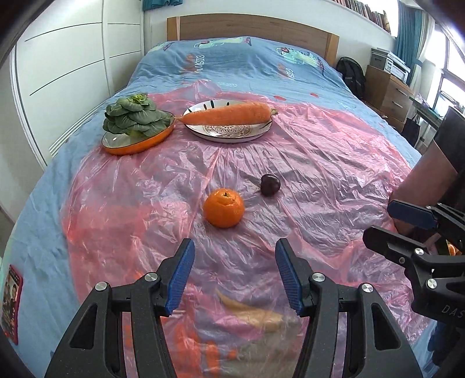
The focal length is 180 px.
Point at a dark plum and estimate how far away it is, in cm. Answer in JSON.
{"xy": [270, 185], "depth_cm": 22.8}
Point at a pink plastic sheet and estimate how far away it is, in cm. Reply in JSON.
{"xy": [319, 174], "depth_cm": 25.4}
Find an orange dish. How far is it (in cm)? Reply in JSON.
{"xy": [136, 145], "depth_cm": 27.5}
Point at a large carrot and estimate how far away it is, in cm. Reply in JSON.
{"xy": [229, 115], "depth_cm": 32.1}
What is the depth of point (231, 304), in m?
0.14
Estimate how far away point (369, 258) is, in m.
0.17
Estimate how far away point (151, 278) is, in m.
0.07
